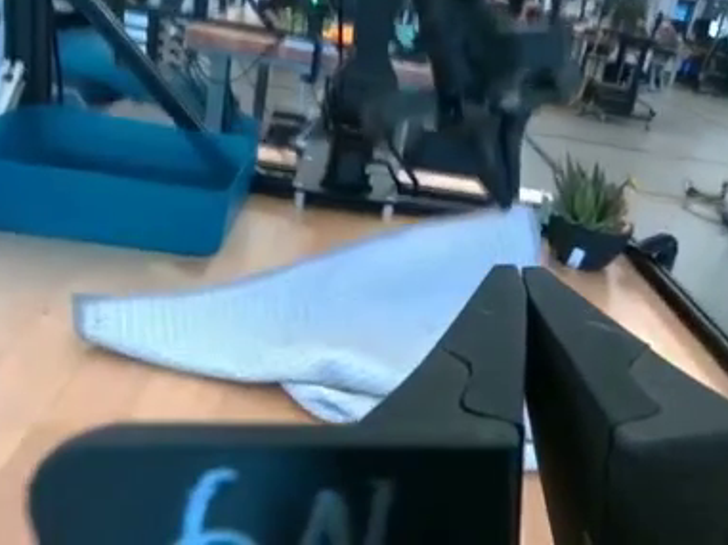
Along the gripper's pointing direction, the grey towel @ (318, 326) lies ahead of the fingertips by three hundred twenty-three millimetres.
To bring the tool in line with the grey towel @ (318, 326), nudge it left.
